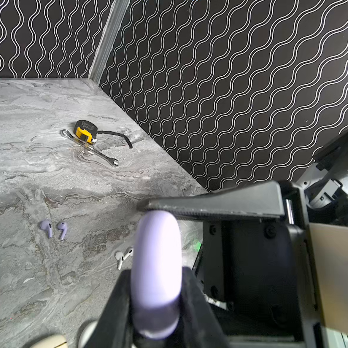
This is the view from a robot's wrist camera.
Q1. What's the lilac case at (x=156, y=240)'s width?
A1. Somewhere near 2.0 cm.

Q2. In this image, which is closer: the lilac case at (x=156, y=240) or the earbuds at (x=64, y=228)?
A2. The closer one is the lilac case.

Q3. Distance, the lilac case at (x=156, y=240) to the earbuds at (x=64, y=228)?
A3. Straight line: 36.4 cm.

